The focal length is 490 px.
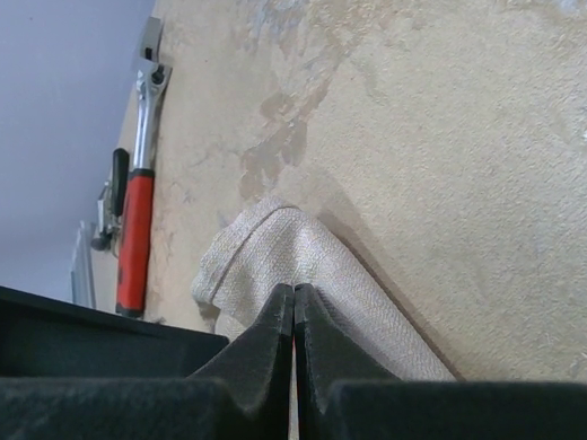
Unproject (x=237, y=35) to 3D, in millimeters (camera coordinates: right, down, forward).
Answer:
(-29, -96, 261)

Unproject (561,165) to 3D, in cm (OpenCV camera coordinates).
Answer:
(5.6, -1.1, 10.2)

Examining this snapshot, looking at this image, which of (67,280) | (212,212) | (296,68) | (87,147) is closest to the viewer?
(296,68)

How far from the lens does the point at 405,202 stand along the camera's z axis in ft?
0.459

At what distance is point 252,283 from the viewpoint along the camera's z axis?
6.49 inches

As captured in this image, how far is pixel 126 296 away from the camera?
0.348m

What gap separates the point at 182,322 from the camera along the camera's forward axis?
0.285 metres

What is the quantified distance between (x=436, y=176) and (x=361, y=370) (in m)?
0.068

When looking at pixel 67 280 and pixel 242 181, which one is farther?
pixel 67 280

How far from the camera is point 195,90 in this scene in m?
0.307

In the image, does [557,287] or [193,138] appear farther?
[193,138]

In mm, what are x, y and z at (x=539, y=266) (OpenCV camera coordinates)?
(53, 10, 103)

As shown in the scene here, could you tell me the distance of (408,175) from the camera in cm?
14.1

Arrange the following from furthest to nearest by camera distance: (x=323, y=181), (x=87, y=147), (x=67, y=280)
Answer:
1. (x=67, y=280)
2. (x=87, y=147)
3. (x=323, y=181)

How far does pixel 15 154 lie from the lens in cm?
52.1

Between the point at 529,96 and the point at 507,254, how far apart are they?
0.036 meters

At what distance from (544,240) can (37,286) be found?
0.666 metres

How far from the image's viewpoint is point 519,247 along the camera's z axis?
0.354ft

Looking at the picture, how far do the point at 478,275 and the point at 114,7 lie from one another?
459 millimetres

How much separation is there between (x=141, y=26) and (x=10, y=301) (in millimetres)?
411

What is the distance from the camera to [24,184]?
0.545 meters

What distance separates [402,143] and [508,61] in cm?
3.7
